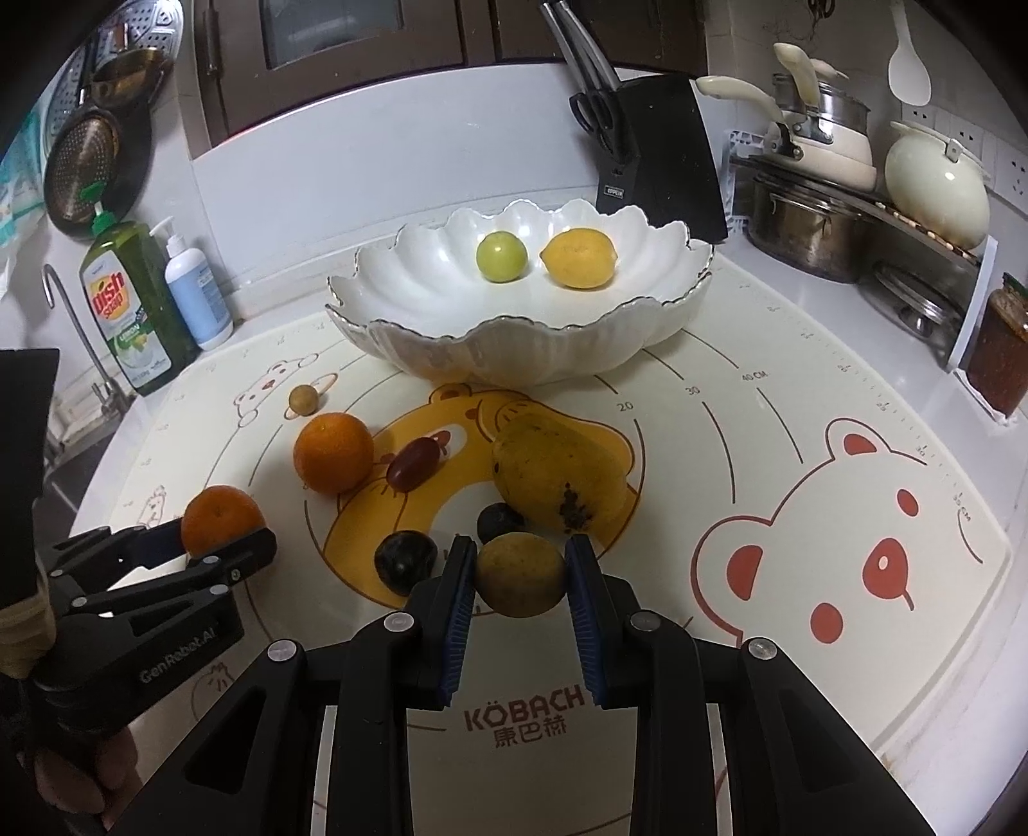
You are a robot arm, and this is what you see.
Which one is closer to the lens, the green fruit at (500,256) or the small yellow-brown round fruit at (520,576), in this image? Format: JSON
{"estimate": "small yellow-brown round fruit"}
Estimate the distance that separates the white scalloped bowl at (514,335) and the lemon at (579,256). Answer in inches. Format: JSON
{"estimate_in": 6.6}
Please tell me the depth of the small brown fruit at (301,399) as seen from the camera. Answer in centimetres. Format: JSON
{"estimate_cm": 24.7}
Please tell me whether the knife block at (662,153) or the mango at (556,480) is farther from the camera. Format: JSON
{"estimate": "knife block"}
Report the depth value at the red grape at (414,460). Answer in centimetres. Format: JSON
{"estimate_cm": 19.8}
